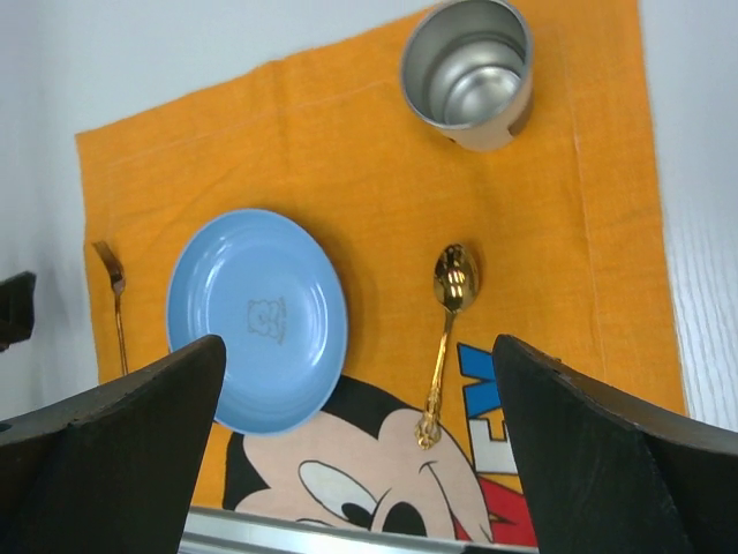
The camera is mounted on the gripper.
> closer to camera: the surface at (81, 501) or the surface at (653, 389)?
surface at (81, 501)
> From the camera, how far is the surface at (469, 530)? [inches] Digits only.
13.5
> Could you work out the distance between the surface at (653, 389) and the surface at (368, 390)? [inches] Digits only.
8.1
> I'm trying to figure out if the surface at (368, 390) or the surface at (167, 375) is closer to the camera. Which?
surface at (167, 375)
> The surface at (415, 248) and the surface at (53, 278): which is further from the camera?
surface at (53, 278)
